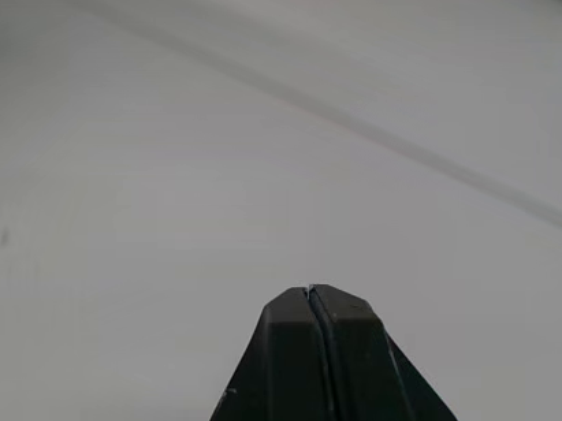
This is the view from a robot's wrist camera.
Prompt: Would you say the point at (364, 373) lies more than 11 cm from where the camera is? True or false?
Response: False.

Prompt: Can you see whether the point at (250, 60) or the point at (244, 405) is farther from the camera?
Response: The point at (250, 60).

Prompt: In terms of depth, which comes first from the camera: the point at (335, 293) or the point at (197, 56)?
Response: The point at (335, 293).

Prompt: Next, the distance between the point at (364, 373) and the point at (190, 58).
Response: Approx. 20.5 cm.

